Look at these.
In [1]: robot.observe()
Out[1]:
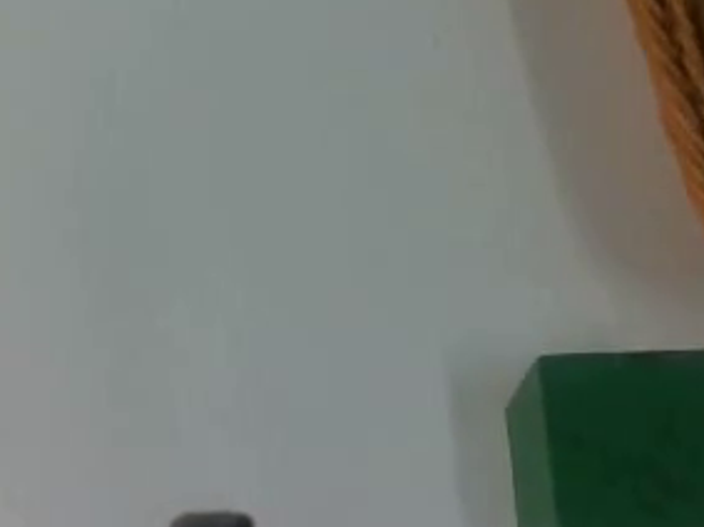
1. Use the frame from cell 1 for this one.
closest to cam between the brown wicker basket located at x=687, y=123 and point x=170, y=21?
brown wicker basket located at x=687, y=123
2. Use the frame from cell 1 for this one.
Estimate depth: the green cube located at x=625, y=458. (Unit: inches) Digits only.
15.6
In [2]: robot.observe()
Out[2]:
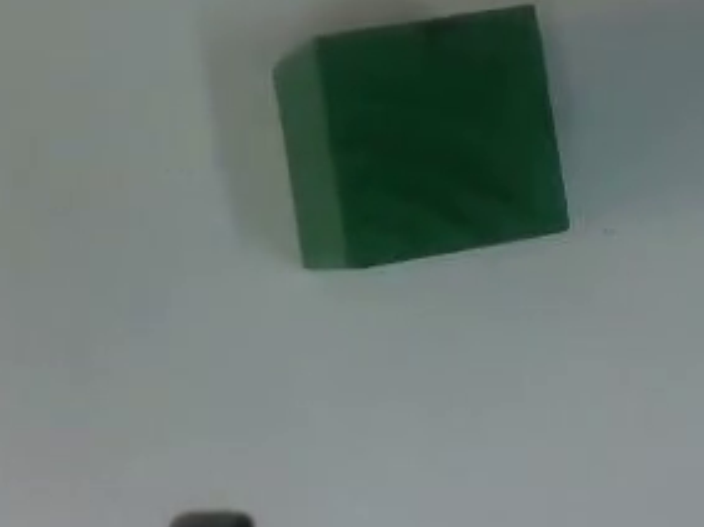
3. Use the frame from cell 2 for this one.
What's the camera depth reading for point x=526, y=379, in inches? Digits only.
14.5
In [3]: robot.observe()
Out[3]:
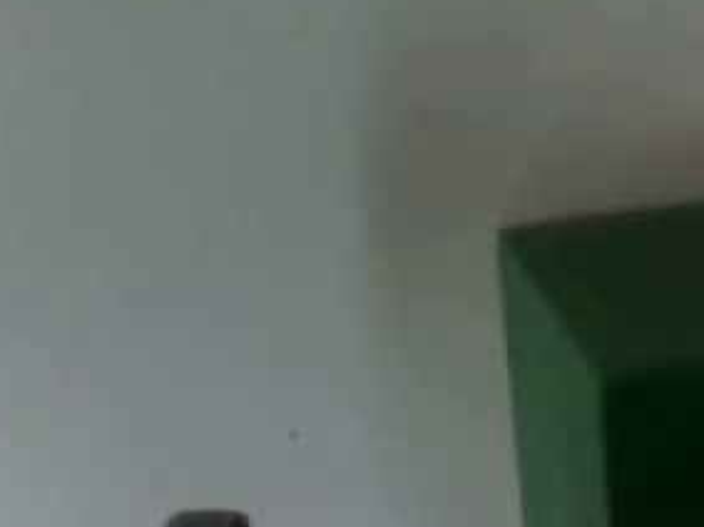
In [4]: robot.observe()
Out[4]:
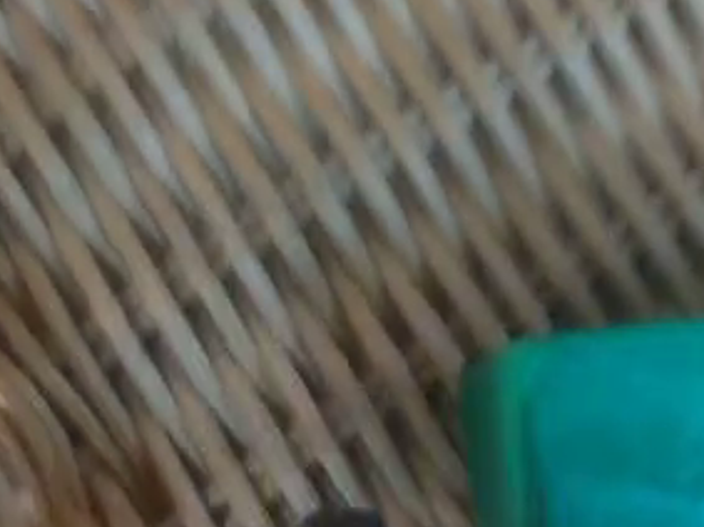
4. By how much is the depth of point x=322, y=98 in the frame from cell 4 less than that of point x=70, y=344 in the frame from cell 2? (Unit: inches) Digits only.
6.7
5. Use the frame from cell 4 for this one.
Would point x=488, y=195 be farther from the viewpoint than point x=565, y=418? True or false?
true
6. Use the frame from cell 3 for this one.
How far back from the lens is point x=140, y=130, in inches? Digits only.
6.4
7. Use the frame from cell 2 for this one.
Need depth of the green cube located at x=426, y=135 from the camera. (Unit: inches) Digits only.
12.3
